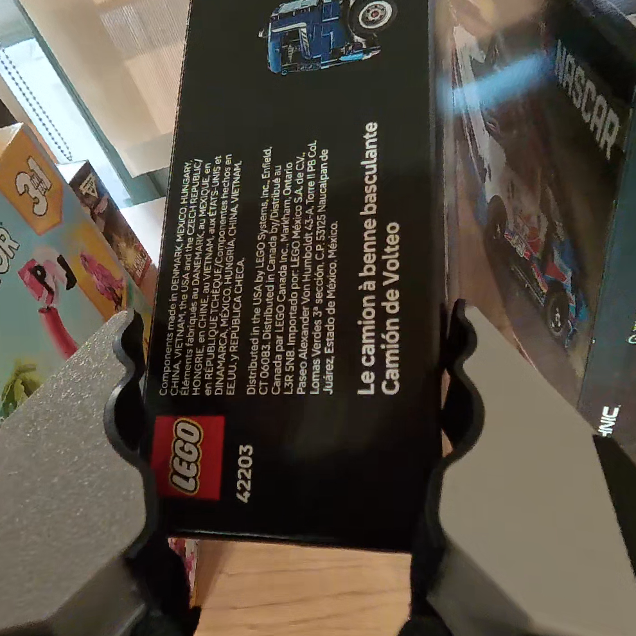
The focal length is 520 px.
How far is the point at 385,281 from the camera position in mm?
123

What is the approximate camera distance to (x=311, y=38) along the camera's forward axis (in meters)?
0.151

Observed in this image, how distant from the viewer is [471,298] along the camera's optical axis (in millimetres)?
483

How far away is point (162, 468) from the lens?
12.2cm

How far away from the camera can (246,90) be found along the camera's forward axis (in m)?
0.151

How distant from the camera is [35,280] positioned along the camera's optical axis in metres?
0.251

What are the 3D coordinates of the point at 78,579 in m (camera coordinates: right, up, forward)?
(-0.030, -0.033, 0.061)

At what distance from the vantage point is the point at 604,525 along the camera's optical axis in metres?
0.073

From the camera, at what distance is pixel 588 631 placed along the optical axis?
0.195ft

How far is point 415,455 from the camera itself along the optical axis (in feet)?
0.360
